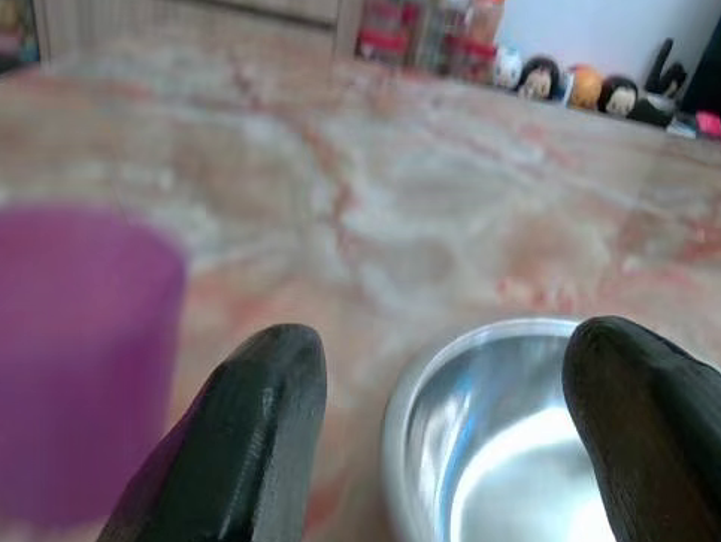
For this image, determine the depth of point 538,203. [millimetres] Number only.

493

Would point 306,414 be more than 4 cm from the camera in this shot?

yes

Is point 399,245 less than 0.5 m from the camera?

yes

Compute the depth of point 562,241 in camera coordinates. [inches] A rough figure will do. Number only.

17

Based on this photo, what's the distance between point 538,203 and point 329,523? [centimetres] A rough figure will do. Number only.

36

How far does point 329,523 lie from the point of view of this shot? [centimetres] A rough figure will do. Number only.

20

